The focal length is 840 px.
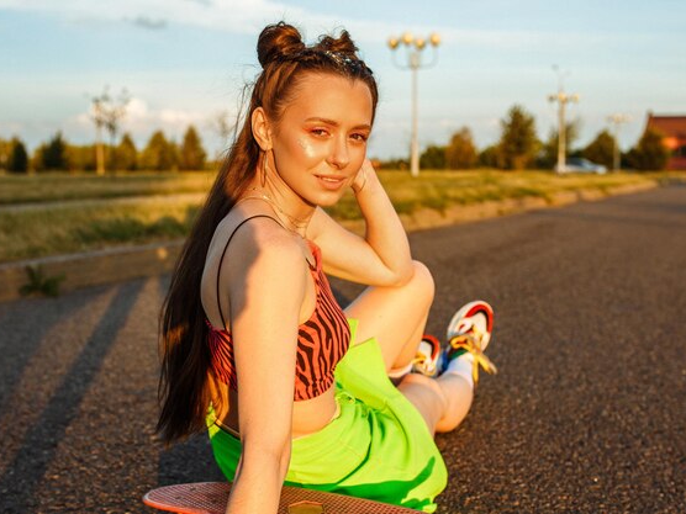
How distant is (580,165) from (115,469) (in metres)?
68.4

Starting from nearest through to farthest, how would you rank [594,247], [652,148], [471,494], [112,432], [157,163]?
[471,494]
[112,432]
[594,247]
[157,163]
[652,148]

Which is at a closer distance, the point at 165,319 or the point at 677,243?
the point at 165,319

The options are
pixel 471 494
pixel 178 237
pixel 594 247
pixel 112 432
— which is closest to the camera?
pixel 471 494

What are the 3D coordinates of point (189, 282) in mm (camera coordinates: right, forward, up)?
(-362, 1984, -61)

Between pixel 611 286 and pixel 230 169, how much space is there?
17.6 feet

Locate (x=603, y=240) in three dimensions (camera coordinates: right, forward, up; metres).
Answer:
(3.25, 10.55, 0.20)

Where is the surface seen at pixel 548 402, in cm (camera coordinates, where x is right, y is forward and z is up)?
(86, 356, -61)

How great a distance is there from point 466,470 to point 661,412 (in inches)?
42.3

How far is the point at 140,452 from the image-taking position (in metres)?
2.96

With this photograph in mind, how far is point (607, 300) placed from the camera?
6140mm

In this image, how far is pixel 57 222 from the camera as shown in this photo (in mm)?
8124

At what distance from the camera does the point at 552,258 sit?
8.63 meters

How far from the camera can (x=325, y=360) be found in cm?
202

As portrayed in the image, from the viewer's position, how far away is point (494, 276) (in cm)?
723

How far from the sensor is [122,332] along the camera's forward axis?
4907 millimetres

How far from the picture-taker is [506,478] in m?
2.72

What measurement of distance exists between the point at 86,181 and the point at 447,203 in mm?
17716

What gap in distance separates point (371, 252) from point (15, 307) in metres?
3.66

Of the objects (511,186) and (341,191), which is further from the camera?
(511,186)

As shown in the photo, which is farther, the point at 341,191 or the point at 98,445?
the point at 98,445

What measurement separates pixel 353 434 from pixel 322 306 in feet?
1.28

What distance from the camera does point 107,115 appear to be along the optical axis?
148 feet
